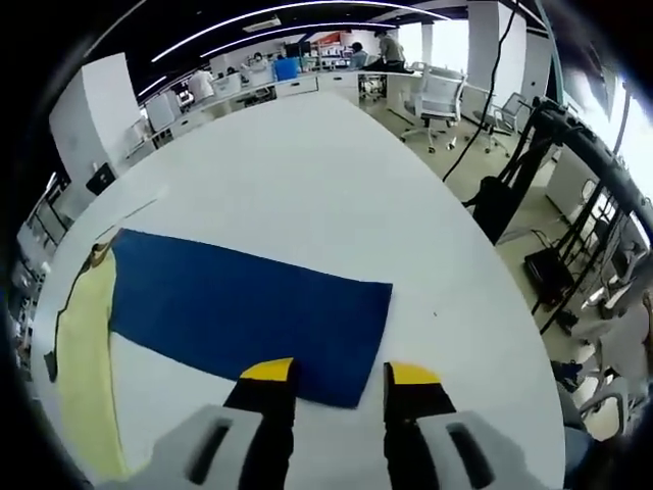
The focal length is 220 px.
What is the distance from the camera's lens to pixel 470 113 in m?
2.24

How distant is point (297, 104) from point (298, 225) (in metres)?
0.58

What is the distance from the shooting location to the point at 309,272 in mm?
167

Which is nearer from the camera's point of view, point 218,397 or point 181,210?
point 218,397

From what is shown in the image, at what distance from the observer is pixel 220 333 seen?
0.464 feet

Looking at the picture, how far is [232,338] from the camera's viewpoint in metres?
0.14

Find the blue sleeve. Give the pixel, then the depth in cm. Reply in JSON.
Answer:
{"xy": [245, 306], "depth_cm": 15.4}

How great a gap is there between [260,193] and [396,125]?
2.74 m

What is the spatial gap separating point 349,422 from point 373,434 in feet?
0.06

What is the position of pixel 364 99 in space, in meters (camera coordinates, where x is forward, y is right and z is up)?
(3.321, 0.545, 3.211)

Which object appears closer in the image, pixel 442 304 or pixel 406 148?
pixel 442 304

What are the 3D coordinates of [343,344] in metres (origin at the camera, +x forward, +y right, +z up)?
(0.132, 0.004, -0.053)

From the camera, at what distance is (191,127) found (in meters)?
1.47

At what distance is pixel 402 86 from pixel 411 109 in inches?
42.00

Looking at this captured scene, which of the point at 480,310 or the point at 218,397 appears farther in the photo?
the point at 480,310

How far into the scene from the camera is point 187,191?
0.963ft

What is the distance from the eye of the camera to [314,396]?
0.370ft

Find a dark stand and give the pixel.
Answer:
[518, 188]

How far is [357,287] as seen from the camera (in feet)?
0.51
